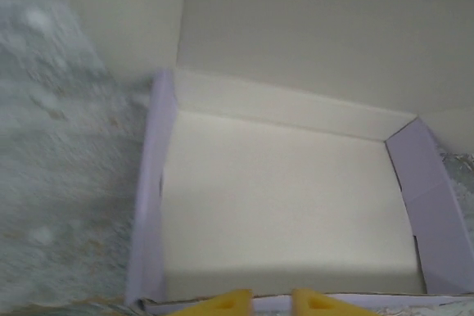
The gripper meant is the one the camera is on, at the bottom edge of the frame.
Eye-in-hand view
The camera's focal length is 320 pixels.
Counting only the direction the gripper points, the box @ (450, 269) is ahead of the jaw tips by 4.1 in.
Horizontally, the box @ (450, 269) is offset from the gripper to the right.
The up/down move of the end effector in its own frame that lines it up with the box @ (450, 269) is 2.9 in down.
